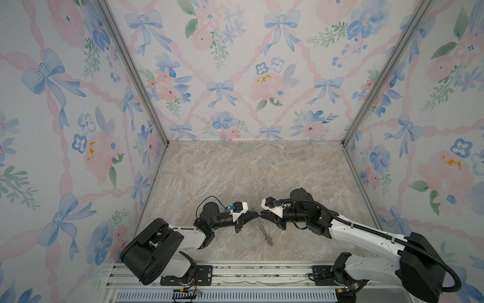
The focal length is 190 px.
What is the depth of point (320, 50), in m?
0.851
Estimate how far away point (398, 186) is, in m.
0.840
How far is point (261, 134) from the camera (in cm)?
123.3
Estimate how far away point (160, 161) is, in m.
1.192
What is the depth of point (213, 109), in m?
1.086
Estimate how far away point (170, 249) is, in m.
0.448
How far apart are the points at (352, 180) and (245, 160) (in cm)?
61.3
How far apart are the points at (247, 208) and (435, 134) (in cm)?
72.0
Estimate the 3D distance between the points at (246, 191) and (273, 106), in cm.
49.9
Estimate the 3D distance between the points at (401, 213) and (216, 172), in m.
0.905
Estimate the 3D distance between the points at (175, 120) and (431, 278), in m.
1.212
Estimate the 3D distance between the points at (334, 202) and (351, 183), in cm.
16.9
